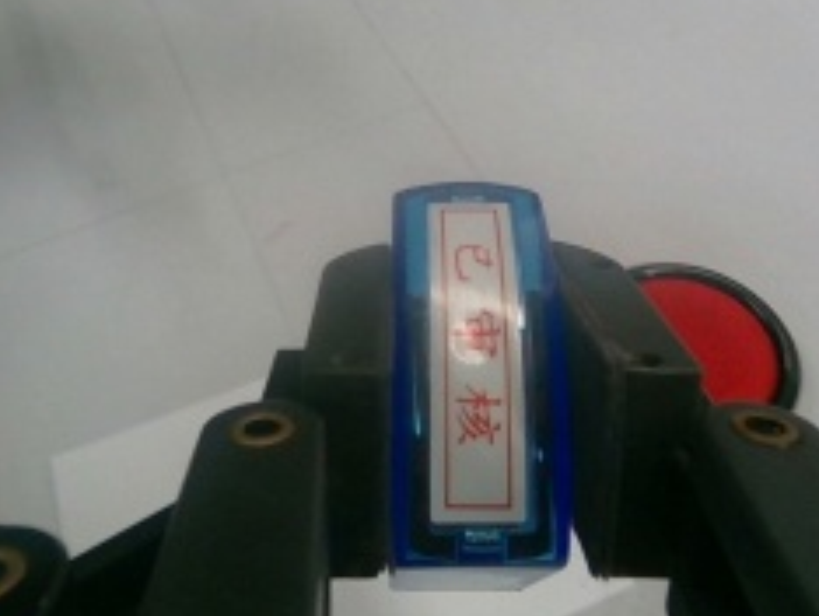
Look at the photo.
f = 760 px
**Question:** How long is the white label at pixel (477,397) physically? Give it in cm. Tell me briefly.
**Answer:** Estimated 3.9cm.

**Question:** How wide must the gripper open to fit around the white label at pixel (477,397)? Give it in cm. Tell me briefly.
**Answer:** Best guess: 1.0cm.

**Question:** What is the direct line distance between the blue translucent plastic stamp at pixel (477,341) and the white label at pixel (477,397)? Give it in cm. Tell me briefly.
**Answer:** Straight line: 0.6cm.

